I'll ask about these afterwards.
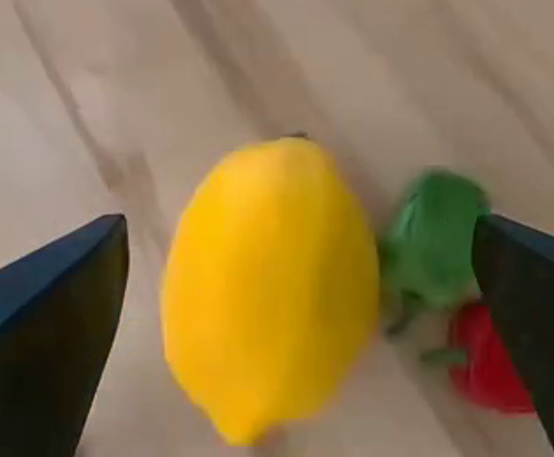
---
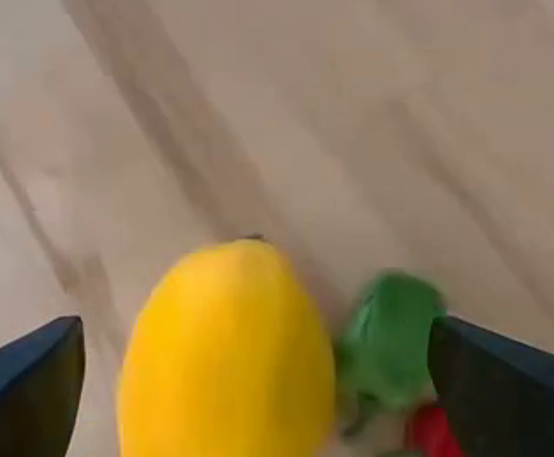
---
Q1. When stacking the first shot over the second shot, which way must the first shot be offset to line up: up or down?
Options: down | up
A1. down

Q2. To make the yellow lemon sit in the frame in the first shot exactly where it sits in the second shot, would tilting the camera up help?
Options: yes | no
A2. yes

